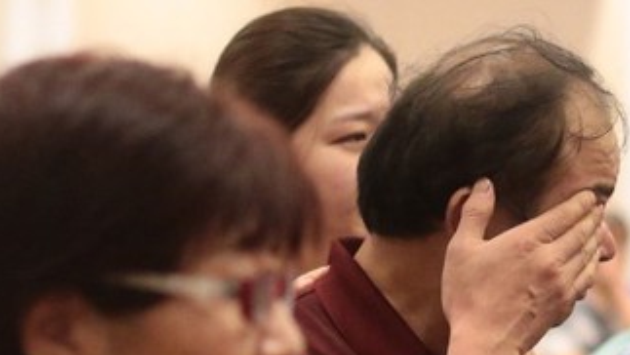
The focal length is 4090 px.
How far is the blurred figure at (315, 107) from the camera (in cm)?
529.3
